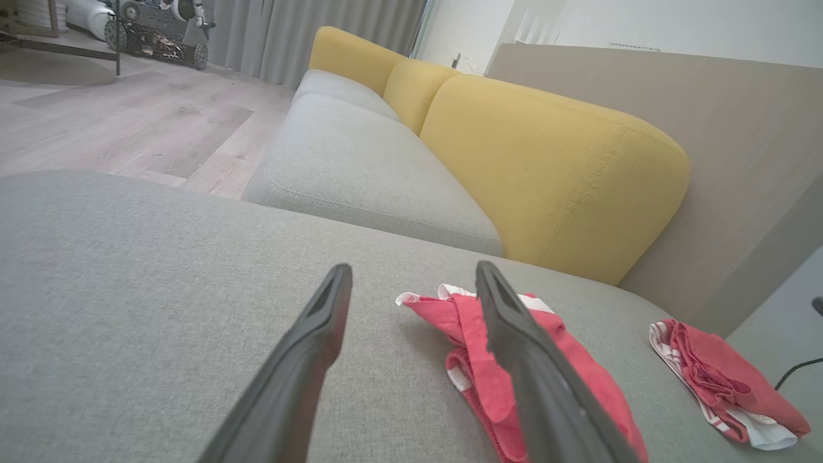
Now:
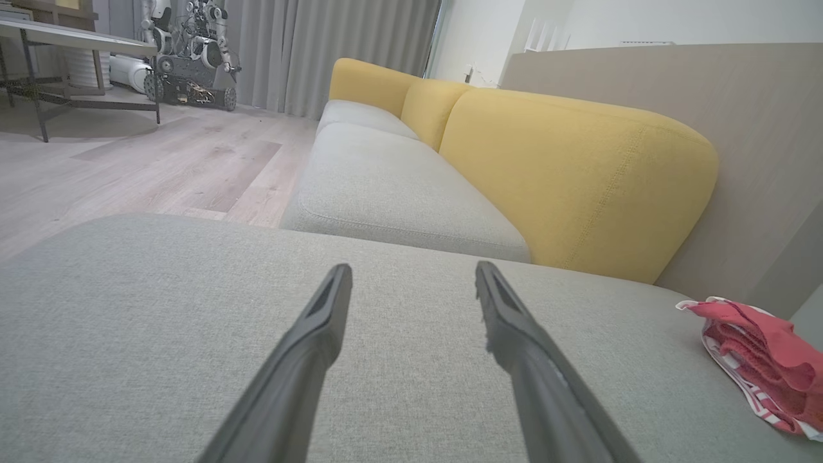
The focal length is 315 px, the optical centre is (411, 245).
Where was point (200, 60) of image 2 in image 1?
[170, 10]
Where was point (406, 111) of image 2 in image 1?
[388, 90]
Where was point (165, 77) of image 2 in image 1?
[129, 25]
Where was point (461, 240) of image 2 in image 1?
[435, 228]
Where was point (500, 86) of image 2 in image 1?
[487, 75]
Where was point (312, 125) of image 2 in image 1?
[289, 94]
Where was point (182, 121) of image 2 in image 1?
[145, 76]
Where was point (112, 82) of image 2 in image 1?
[68, 24]
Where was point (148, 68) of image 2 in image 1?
[110, 13]
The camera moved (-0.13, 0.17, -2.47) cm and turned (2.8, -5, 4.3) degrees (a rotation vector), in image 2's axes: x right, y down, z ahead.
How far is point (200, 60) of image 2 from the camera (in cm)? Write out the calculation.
In image 1: (170, 10)
Lens distortion: too large to triangulate
Depth by eye: about 257.5 cm
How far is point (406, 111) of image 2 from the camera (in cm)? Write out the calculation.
In image 1: (388, 90)
Lens distortion: small
Without the rotation = (388, 90) rotated by (-2.8, 5, -4.3) degrees = (405, 110)
Parallax in x = 405 - 406 = -1 px, too small to triangulate
Depth by eye: about 248.5 cm
